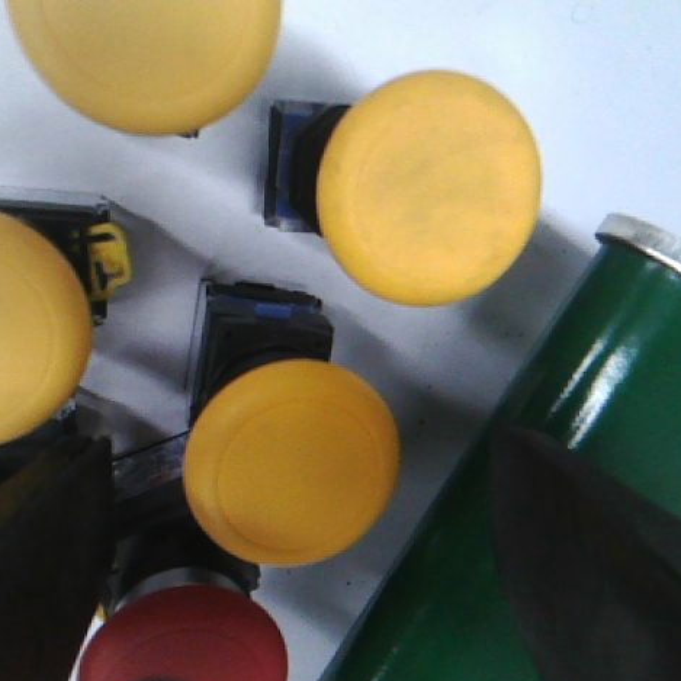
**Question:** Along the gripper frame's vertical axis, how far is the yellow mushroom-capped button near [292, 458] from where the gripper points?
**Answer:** 0.006 m up

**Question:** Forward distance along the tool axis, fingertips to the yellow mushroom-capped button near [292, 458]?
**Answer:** 0.010 m

